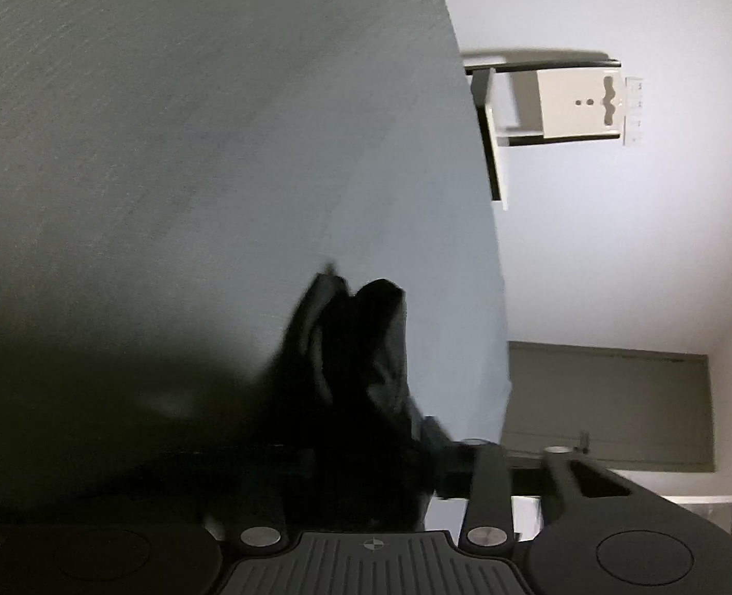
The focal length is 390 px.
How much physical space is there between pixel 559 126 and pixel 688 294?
4.664 feet

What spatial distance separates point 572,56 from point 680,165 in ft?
2.279

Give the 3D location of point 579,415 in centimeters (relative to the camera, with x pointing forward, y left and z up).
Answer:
(237.2, -152.7, -81.5)

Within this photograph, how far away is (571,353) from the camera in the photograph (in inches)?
100.64

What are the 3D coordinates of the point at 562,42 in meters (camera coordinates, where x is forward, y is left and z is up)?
(1.040, -0.692, 0.936)

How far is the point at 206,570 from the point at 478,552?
0.151 feet

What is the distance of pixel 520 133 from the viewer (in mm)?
1357

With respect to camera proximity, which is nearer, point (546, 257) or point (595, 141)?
point (595, 141)

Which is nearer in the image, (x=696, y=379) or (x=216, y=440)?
(x=216, y=440)

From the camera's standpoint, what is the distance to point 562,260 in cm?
187.6

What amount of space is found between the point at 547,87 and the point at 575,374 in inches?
81.48

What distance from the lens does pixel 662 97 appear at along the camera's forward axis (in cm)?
102.0

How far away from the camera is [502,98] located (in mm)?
1290

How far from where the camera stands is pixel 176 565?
46mm

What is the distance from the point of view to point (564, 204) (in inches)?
63.13

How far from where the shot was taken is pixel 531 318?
2.355 m

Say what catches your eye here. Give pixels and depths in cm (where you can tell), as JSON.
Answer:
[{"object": "grey textured tabletop", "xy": [192, 155]}, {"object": "white chair", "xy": [555, 109], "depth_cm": 120.3}]
